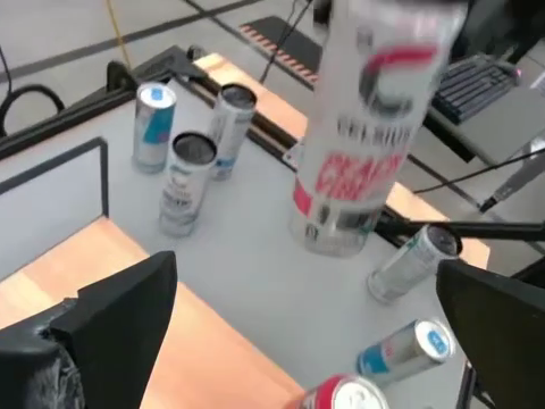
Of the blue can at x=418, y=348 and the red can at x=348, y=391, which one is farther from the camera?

The blue can

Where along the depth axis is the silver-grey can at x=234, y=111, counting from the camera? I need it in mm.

515 mm

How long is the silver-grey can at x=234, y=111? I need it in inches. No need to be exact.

6 in

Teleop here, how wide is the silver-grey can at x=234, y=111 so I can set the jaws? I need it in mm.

54 mm

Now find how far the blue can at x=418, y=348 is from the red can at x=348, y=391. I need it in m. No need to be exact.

0.14 m

